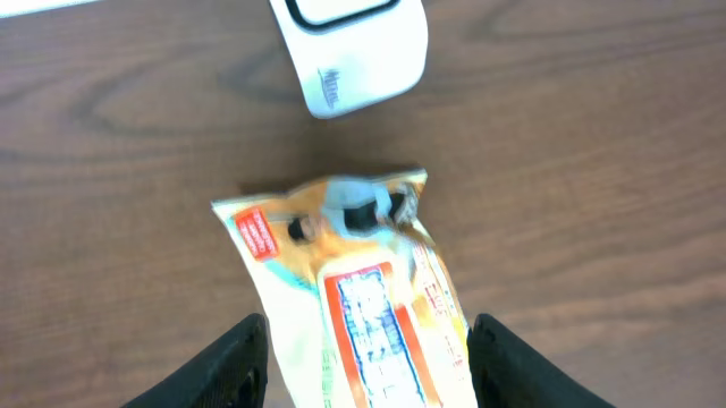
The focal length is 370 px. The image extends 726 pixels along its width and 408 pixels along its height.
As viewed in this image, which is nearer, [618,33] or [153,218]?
[153,218]

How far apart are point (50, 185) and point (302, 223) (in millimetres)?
184

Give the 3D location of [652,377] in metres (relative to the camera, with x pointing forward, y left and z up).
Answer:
(0.235, -0.185, -0.112)

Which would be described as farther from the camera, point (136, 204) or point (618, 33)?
point (618, 33)

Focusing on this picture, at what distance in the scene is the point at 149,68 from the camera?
27.8cm

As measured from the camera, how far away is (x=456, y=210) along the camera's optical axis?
259 mm

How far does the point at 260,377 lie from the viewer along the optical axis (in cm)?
9.2

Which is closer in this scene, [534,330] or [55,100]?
[534,330]

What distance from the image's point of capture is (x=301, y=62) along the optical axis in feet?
0.722

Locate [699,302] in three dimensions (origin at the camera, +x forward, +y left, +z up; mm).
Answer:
(249, -228, -67)

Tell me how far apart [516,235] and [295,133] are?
6.81 inches

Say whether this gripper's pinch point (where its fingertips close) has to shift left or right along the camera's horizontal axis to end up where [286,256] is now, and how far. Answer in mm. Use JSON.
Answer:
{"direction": "left", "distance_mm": 45}

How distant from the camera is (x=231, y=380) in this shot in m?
0.077

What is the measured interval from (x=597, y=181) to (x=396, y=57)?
173 millimetres

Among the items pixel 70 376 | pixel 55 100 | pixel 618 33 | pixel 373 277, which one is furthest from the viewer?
pixel 618 33

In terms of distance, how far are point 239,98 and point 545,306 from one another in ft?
0.856

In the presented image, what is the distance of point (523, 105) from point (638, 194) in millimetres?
105

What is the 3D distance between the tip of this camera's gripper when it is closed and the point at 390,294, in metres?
0.089

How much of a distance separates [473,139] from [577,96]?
95 millimetres

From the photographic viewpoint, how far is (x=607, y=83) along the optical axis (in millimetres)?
292

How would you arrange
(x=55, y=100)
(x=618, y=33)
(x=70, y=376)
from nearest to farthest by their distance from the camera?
(x=70, y=376), (x=55, y=100), (x=618, y=33)

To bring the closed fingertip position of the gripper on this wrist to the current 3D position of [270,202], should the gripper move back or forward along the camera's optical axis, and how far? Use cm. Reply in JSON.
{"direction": "forward", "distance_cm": 14.4}

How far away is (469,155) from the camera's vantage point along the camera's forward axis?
0.886 ft

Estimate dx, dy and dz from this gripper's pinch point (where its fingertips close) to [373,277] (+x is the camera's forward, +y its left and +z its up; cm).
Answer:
(9.2, -0.5, -0.3)

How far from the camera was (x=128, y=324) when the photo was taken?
0.230 meters

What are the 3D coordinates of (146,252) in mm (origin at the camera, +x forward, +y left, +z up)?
(242, 145, -31)

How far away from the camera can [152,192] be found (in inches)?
9.95
